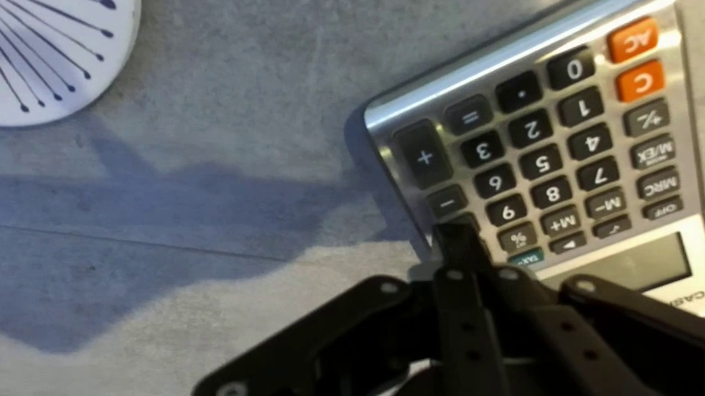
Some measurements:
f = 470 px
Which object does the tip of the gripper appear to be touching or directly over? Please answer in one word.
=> Calculator
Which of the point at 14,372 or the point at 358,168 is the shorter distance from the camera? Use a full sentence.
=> Comparing the point at 14,372 and the point at 358,168, the smaller distance from the camera belongs to the point at 358,168.
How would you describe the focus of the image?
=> Slightly soft
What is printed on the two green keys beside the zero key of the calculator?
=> The two keys beside the zero key, marked AC and C, are orange rather than green.
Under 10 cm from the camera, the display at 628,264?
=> no
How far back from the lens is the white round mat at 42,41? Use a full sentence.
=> Measured from the camera, the white round mat at 42,41 is 14.4 cm away.
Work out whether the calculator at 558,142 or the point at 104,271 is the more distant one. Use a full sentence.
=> Between the calculator at 558,142 and the point at 104,271, the one lying at greater depth is the point at 104,271.
